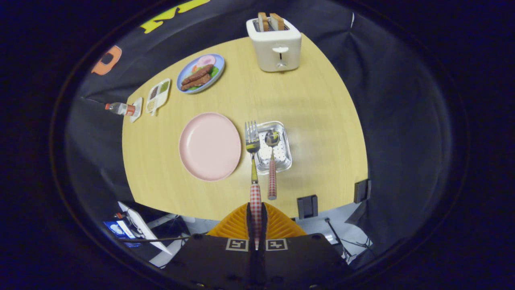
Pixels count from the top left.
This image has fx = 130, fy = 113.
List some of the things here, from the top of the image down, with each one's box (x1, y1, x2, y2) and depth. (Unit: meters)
blue plate: [176, 54, 225, 94], 0.351 m
brown sausage: [181, 64, 214, 85], 0.331 m
brown sausage: [181, 74, 211, 91], 0.335 m
pink plate: [179, 112, 241, 182], 0.355 m
silver metal tray: [255, 121, 292, 175], 0.328 m

